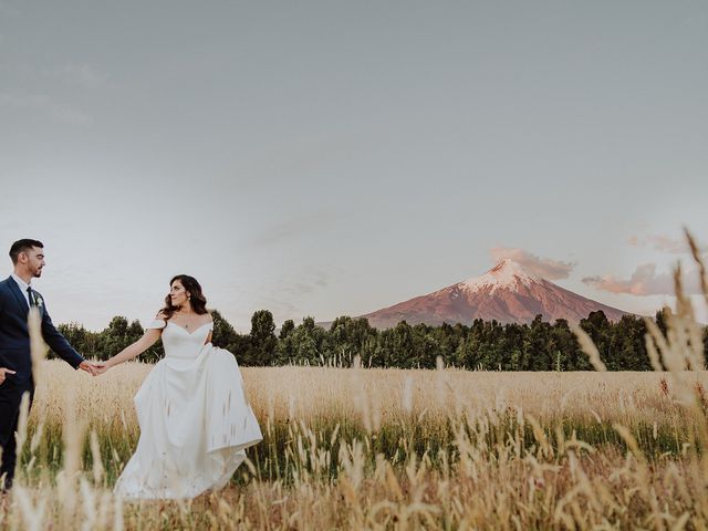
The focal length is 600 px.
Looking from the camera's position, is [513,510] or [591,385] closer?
[513,510]

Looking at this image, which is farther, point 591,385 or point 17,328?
point 591,385

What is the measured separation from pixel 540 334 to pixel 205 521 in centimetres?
3768

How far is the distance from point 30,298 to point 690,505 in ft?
19.4

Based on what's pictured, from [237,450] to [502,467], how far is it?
3.23 m

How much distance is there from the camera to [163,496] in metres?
5.66

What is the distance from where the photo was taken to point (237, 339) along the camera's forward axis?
1516 inches

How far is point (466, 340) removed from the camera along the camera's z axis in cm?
3966

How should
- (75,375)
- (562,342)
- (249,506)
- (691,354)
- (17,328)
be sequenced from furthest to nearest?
1. (562,342)
2. (75,375)
3. (17,328)
4. (249,506)
5. (691,354)

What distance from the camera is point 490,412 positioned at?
458 centimetres

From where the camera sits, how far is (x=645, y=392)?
13.6 m

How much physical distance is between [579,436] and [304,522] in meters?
6.75

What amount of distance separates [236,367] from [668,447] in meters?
6.36

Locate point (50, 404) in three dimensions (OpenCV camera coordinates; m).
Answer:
(-5.05, 2.31, 9.93)

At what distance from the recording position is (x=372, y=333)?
132 ft

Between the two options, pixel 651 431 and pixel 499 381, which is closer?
pixel 651 431

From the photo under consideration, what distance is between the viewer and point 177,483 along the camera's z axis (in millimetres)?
2463

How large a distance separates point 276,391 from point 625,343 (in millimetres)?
32893

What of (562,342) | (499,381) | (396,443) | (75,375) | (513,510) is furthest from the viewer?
(562,342)

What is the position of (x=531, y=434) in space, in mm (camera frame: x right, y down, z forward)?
(2647, 2515, 8906)

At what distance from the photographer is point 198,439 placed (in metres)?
6.14

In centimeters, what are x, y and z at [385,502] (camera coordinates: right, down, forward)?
(13, 95, 239)

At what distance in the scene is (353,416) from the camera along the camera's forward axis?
940 centimetres
